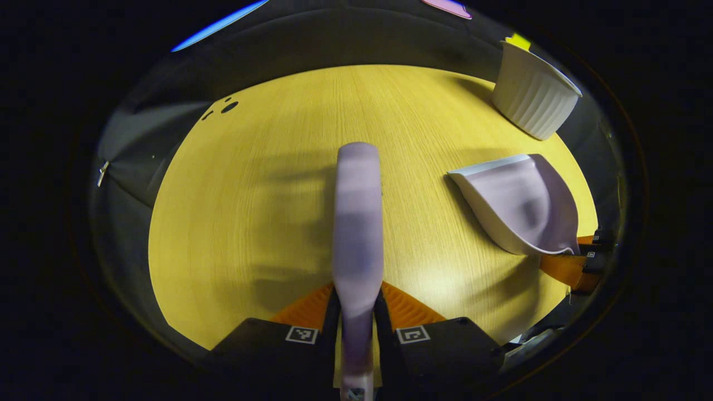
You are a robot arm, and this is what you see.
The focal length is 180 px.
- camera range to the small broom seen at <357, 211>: 12 cm
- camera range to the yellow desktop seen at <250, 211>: 19 cm
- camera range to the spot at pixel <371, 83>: 31 cm
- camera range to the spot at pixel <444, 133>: 23 cm
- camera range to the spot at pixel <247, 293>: 15 cm
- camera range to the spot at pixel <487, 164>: 19 cm
